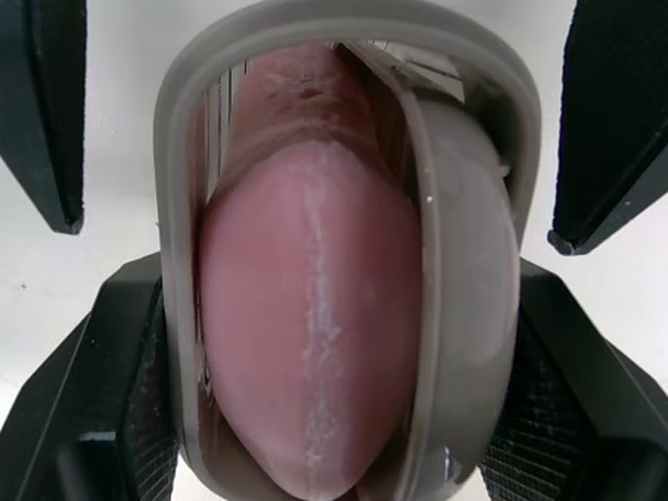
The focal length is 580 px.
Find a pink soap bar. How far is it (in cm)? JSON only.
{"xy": [310, 233], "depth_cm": 5.6}
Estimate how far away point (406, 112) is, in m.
0.062
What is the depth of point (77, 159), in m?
0.069
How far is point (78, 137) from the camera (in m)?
0.070
